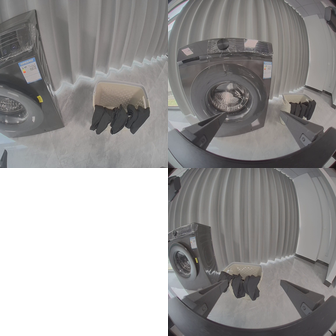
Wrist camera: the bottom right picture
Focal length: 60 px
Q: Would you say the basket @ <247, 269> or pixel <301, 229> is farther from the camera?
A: pixel <301, 229>
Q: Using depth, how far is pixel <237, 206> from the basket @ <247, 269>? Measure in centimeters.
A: 96.0 centimeters
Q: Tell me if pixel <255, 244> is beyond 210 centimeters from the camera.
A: no
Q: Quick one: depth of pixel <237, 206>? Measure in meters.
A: 0.755 meters
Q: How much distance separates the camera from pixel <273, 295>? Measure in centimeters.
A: 55.6 centimeters
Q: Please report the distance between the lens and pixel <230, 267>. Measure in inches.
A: 25.4 inches
